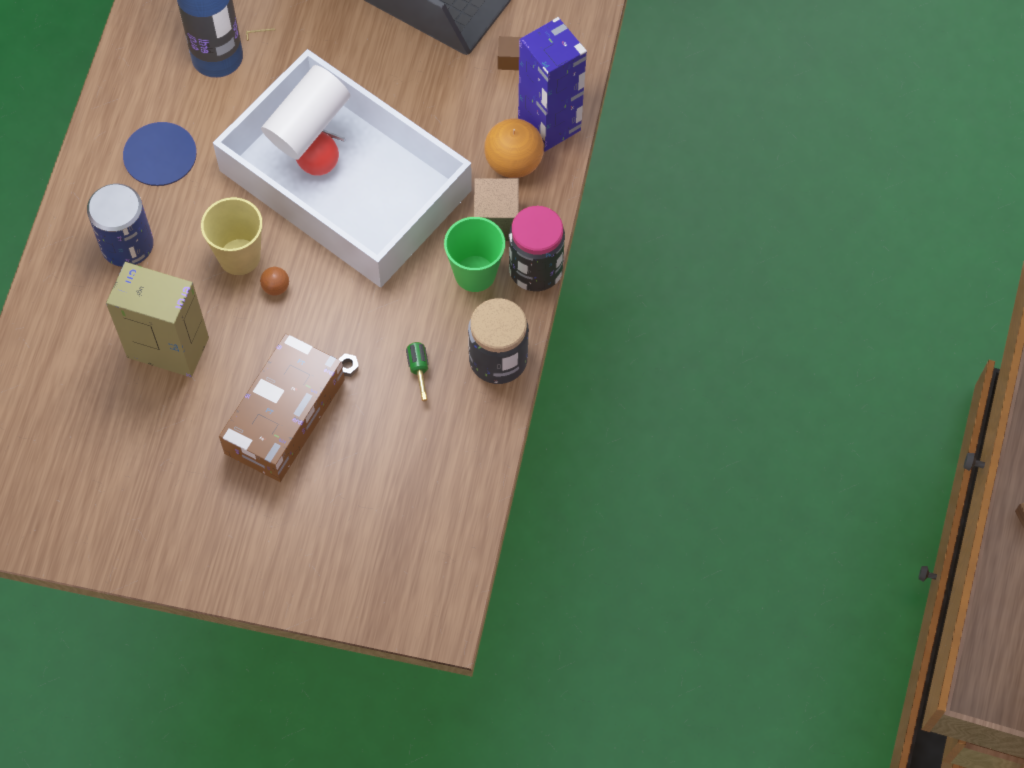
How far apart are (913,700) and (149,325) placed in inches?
56.58

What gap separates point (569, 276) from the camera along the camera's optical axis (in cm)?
367.6

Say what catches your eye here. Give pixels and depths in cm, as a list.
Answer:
- cup (234,234): 274.5 cm

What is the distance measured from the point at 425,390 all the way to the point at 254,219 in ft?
1.10

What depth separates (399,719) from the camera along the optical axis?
130.66 inches

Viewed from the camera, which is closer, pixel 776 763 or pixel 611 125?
pixel 776 763

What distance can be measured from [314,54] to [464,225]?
35.2 centimetres

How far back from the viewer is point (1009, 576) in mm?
2918

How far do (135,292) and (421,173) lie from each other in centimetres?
48.0

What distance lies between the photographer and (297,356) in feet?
8.59

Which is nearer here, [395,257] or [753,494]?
[395,257]

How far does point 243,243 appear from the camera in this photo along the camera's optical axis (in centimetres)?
275.3

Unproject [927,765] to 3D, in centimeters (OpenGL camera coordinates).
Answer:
(69.3, -63.6, -328.4)

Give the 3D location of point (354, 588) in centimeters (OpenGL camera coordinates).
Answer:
(-20.4, -26.4, -254.6)

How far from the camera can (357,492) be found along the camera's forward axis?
102.43 inches

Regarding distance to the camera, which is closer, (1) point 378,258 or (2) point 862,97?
(1) point 378,258

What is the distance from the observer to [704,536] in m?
3.46

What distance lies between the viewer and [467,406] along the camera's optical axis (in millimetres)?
2655
